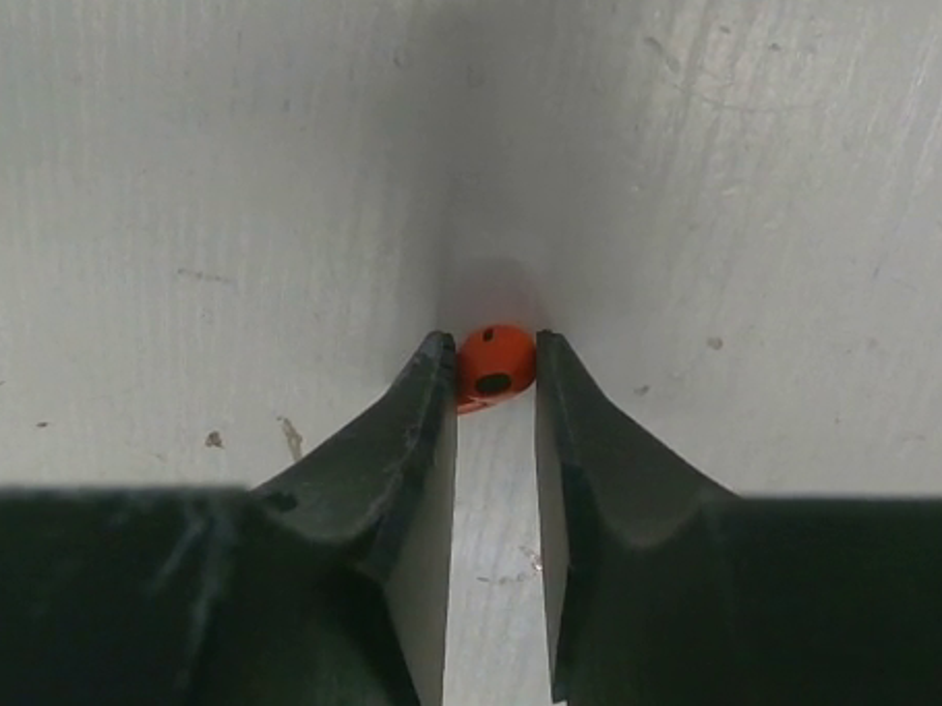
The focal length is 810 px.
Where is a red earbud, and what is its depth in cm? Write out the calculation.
Location: (495, 363)
Edge pixels: (495, 326), (495, 402)
Apparent size = 402 - 326 = 76 px
Physical size ≈ 1.4 cm
Distance = focal length · physical size / apparent size = 810 · 1.4 / 76 = 14.9 cm
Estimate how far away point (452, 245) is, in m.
0.145
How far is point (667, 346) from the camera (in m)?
0.152
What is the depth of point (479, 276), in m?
0.148
